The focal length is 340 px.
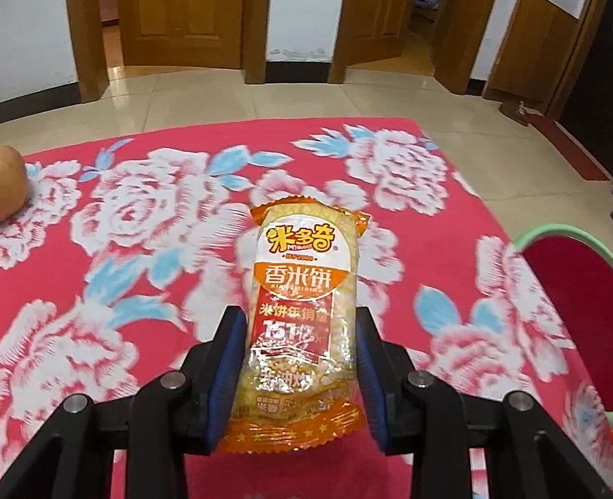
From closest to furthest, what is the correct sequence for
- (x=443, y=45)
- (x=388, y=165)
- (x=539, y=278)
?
1. (x=388, y=165)
2. (x=539, y=278)
3. (x=443, y=45)

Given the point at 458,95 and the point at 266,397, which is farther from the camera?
the point at 458,95

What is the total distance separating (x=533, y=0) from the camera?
1.350 m

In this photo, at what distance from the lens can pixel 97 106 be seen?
1.352 metres

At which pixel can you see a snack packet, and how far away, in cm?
(300,305), 11.1 cm

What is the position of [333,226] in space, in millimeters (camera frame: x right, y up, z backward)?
(10, 9, -130)

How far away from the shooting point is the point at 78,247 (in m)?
0.212

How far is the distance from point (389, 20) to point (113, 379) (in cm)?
246.0

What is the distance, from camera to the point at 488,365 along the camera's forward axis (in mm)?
193

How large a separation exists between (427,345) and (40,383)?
24.2 centimetres

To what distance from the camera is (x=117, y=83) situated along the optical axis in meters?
1.525

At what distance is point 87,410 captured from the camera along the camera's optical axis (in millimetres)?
62

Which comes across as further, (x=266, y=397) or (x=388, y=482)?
(x=388, y=482)

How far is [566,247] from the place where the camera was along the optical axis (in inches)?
13.12

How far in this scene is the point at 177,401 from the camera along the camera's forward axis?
0.071m

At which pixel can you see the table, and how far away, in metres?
[57,305], 0.180 metres

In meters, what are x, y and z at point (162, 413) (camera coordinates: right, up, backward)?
(-0.032, -0.037, -0.065)

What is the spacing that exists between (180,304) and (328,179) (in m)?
0.164

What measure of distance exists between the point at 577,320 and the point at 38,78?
7.078 feet
